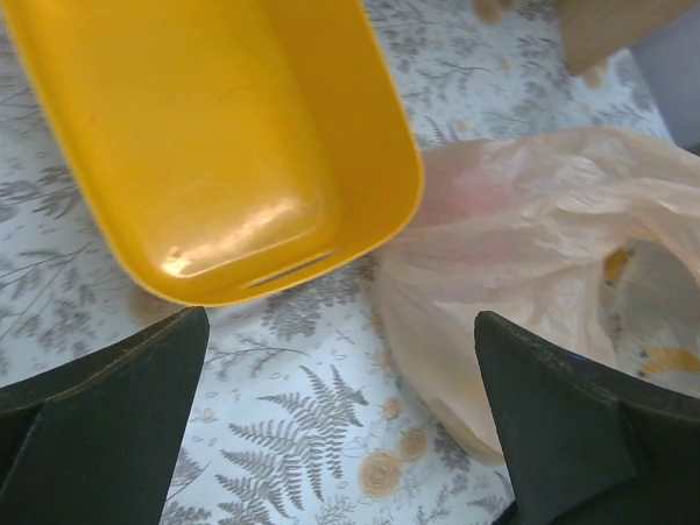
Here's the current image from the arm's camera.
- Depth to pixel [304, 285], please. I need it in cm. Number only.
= 39.5
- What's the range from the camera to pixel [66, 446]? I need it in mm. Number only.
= 74
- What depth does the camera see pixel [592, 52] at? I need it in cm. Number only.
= 56.6
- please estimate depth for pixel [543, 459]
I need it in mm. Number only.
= 100
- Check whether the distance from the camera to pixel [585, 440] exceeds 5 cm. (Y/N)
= Y.
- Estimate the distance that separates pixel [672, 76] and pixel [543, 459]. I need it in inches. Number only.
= 31.2
